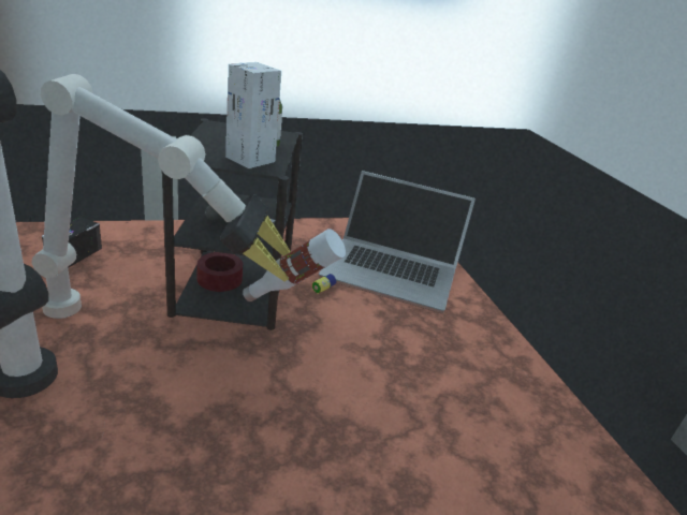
What margin of depth does the laptop seen at (403, 241) have over the bottle seen at (301, 264)? In millimeters, please. No need to be exact.
611 mm

From the camera's point of view, which is nearer: pixel (57, 323) or pixel (136, 230)?
Pixel (57, 323)

Of pixel (47, 104) and the battery seen at (323, 283), which lies nearer to the camera?
Pixel (47, 104)

What's the camera-distance offset of pixel (219, 223) beyond pixel (283, 192)? In millimeters, please. No need to be exact.
181 mm

how far is it the laptop seen at (403, 241) to pixel (283, 192)
In millimeters, please. No need to be exact.
630 mm

Depth reading at pixel (40, 282)? In millimeters, please. No need to be exact.
931 mm

